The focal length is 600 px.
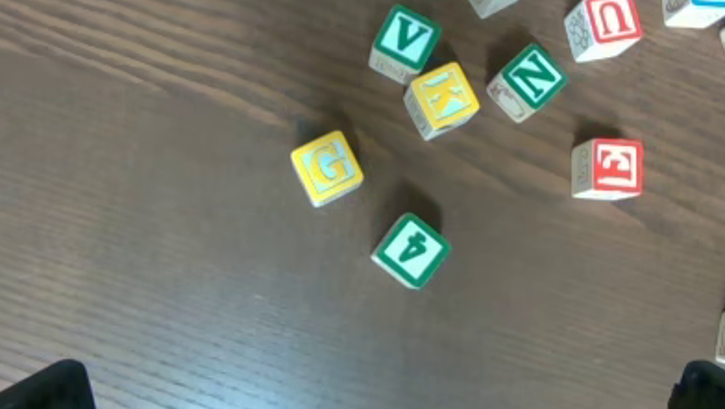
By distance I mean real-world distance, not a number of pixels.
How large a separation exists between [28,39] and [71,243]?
0.12 m

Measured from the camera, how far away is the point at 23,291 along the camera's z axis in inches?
13.01

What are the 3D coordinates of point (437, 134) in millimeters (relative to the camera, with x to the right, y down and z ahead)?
(43, -41, 346)

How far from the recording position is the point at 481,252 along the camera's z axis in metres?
0.35

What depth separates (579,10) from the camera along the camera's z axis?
34.6 cm

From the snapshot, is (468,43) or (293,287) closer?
(293,287)

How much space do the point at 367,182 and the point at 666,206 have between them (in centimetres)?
18.4

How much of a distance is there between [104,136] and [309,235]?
130 millimetres

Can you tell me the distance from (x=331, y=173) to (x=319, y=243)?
0.05 m

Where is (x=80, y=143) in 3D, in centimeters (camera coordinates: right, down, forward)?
(-15.9, -3.5, 34.1)

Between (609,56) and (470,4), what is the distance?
0.09 meters

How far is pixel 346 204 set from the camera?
0.35 metres

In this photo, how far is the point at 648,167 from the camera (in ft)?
1.19

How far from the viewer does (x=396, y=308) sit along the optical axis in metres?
0.34

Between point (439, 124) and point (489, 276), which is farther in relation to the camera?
point (489, 276)

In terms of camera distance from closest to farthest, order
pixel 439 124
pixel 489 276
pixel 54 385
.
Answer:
pixel 54 385, pixel 439 124, pixel 489 276

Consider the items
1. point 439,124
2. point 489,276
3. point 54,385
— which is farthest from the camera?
point 489,276

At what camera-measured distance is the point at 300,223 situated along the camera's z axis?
345mm

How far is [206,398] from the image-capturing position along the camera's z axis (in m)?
0.33

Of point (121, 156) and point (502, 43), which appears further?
point (502, 43)

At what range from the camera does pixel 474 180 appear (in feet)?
1.17

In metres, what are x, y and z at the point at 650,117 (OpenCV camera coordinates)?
(0.180, -0.054, 0.368)

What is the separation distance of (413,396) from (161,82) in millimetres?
230
